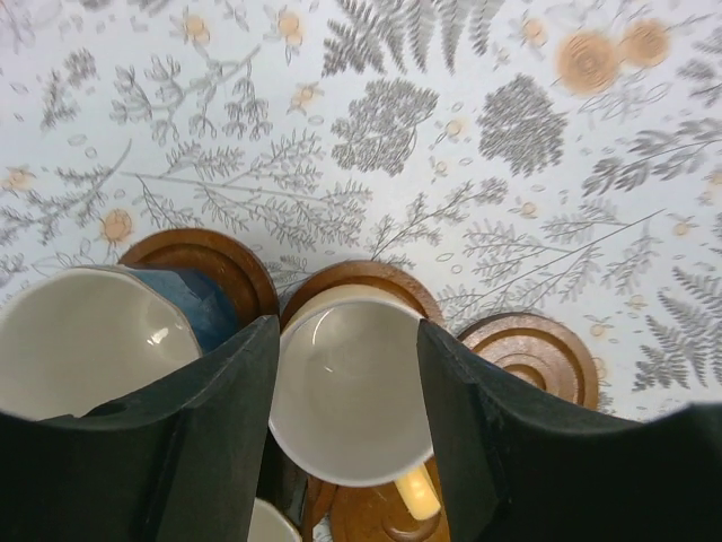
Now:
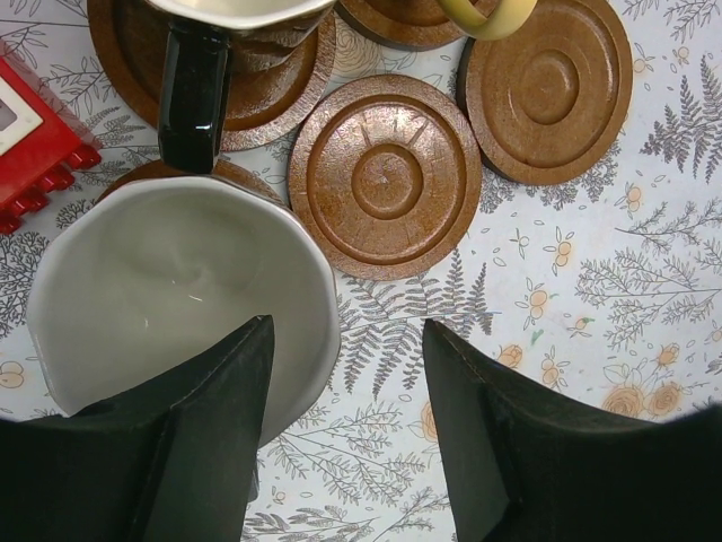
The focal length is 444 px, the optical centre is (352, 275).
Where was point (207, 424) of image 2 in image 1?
on the gripper
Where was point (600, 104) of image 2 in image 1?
[570, 385]
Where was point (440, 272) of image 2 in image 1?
out of view
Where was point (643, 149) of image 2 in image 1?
[635, 388]
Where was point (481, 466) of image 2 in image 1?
on the gripper
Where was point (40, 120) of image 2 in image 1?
out of view
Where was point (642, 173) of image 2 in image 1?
[644, 406]
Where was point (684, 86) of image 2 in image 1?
[651, 323]
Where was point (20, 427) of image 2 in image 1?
on the gripper
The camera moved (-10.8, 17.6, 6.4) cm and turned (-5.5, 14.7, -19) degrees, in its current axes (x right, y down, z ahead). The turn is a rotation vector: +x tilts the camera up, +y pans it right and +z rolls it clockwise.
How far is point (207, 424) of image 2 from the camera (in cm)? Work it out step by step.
In image 1: it moves with the camera, so can't triangulate
Depth ~ 8.2 cm
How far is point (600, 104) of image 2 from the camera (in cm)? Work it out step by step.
In image 1: (570, 385)
Lens distortion: small
Corrected for the turn = (570, 385) rotated by (5.5, -14.7, 19) degrees = (405, 375)
Shift in y = 375 - 104 = 271 px
Pixels from centre = 375 - 275 = 100 px
Depth = (focal length * move down - pixels from centre * move ahead) / shift = (444 * 17.6 - 100 * 6.4) / 271 = (7814.4 - 640) / 271 = 7174.4 / 271 = 26.5 cm
